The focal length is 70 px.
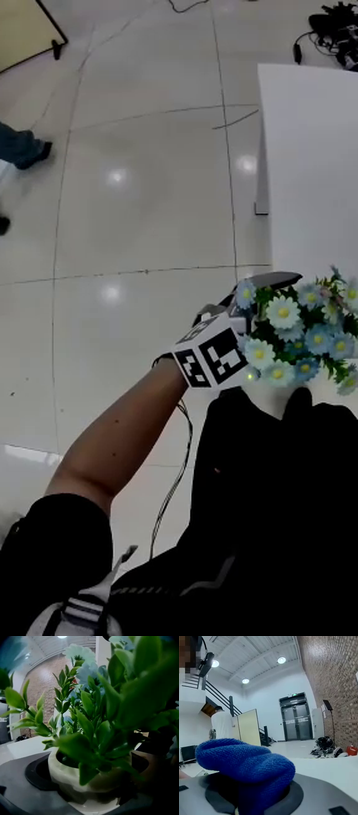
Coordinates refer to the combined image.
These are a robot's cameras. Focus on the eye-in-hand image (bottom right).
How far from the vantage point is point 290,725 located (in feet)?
16.881

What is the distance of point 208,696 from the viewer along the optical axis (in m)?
3.014

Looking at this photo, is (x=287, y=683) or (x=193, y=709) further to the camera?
(x=287, y=683)

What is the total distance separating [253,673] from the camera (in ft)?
17.314

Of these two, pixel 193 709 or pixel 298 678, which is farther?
pixel 298 678

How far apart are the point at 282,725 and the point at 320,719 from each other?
2542 millimetres

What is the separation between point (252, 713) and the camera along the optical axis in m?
2.414

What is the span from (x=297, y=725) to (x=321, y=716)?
1776mm

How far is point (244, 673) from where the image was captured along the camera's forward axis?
5065mm

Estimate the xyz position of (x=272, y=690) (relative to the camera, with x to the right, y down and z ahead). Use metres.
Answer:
(0.383, -2.729, 5.419)

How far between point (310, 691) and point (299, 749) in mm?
3890

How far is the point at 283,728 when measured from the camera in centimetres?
526.2

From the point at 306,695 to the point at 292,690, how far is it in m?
1.045

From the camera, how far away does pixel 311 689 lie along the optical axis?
4.345 meters

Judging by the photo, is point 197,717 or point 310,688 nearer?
point 197,717

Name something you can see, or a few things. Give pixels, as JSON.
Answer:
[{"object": "cloth", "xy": [246, 764]}]

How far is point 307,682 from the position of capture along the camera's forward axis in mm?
4409

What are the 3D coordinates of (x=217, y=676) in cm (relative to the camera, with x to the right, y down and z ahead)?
(-357.6, -376.9, 391.5)
